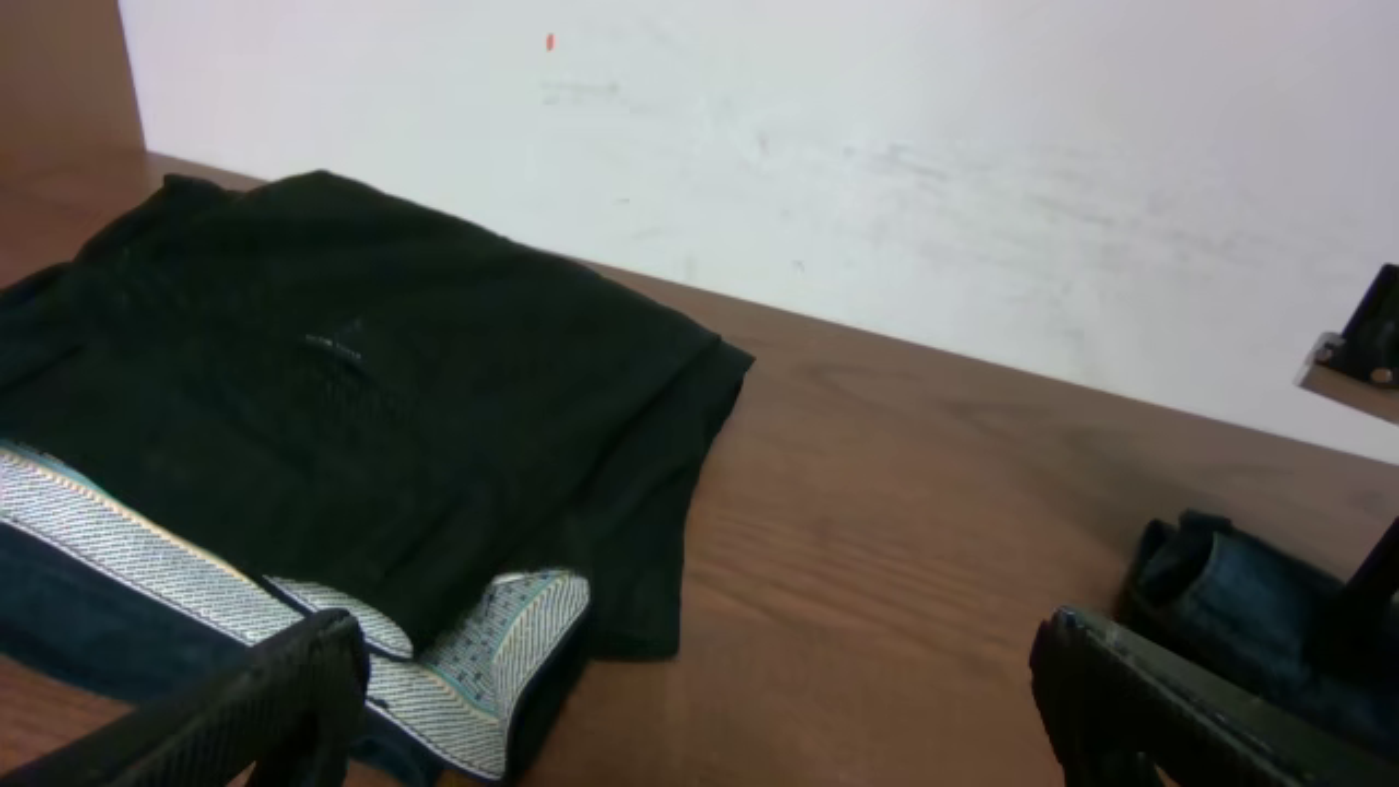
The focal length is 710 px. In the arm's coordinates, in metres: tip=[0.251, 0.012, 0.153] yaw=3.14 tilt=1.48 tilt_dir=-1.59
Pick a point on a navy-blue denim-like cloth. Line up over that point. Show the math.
Navy-blue denim-like cloth: pixel (90, 632)
Where the gripper would land: below the image
Offset right in the image ≈ -0.172 m
Offset up in the image ≈ 0.093 m
Image right, in the arm's axes = (cos(yaw), sin(yaw)) = (cos(3.14), sin(3.14)) = (-1.000, 0.002)
Image up, in the arm's axes = (-sin(yaw), cos(yaw)) = (-0.002, -1.000)
Move = offset right × image right + offset up × image up = -0.172 × (-1.000, 0.002) + 0.093 × (-0.002, -1.000) = (0.172, -0.093) m
Goal = tip + move = (0.251, 0.012) + (0.172, -0.093) = (0.423, -0.081) m
Length of the move = √(0.172² + (-0.093)²) = 0.196 m
Lined up before the move (within 0.02 m)? 0.196 ≥ 0.02, so no
